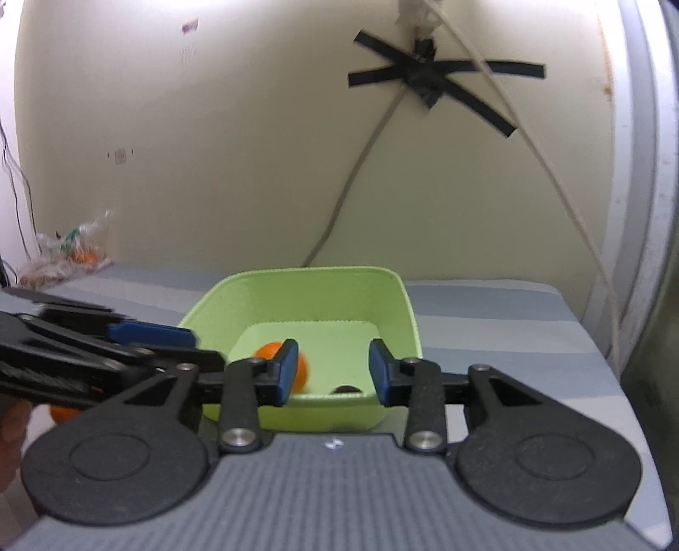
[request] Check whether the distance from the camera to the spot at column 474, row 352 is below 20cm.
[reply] nope
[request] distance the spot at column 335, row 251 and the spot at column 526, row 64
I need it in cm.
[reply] Around 35.2cm, point to point.
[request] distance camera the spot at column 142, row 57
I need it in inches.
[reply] It's roughly 14.3in from the lens.
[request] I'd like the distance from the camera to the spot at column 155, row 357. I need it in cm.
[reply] Roughly 11.8cm from the viewpoint.
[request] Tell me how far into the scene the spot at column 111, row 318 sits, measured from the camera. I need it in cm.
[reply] Roughly 16.3cm.
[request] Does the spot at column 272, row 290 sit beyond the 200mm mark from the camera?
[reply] yep
